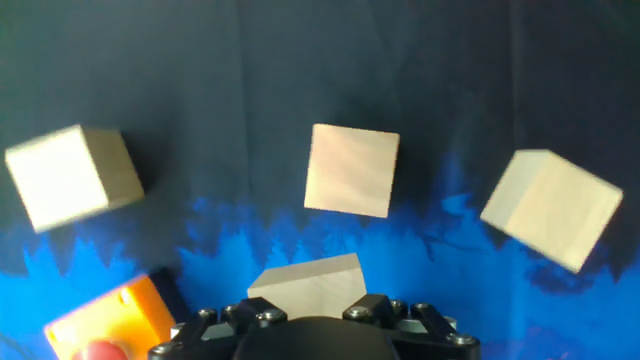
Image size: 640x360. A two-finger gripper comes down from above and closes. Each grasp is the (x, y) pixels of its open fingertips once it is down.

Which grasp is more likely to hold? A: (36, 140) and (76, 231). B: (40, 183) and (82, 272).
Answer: A

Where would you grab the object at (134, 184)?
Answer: [[41, 134], [127, 218]]

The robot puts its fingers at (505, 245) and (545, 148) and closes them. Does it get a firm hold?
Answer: Yes

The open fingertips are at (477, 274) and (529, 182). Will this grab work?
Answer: No

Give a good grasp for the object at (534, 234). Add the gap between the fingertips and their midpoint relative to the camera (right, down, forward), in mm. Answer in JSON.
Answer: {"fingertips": [[517, 254], [569, 160]], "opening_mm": 79, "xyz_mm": [164, 23, 337]}

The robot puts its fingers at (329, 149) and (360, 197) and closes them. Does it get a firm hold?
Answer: No

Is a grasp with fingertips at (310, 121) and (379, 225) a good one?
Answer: Yes

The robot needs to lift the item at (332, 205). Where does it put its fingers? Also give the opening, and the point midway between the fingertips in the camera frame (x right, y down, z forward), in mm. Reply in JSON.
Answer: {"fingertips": [[295, 162], [403, 177]], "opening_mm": 78, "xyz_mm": [19, -4, 324]}

